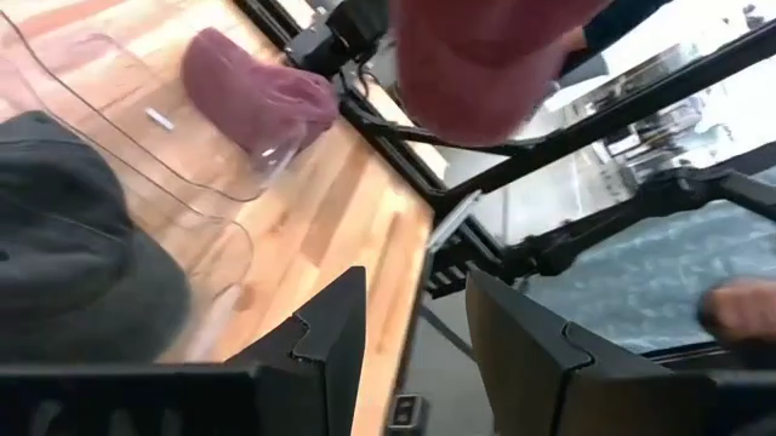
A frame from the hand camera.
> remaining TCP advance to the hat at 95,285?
~0.159 meters.
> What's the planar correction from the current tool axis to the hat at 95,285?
0.231 meters to the left, 0.088 meters down.
